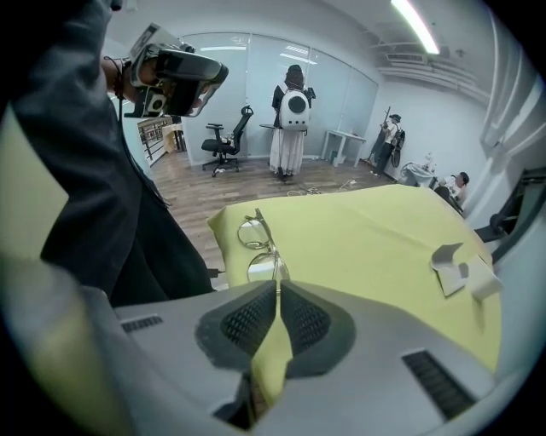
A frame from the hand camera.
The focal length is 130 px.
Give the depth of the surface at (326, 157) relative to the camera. Looks like 305.5 centimetres.
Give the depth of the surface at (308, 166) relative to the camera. Looks like 255.3 centimetres.
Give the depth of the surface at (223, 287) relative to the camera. Looks like 77.7 centimetres.
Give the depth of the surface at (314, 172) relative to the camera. Looks like 235.5 centimetres.
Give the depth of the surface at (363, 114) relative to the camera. Looks like 250.5 centimetres.
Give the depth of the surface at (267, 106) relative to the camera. Looks like 195.7 centimetres.
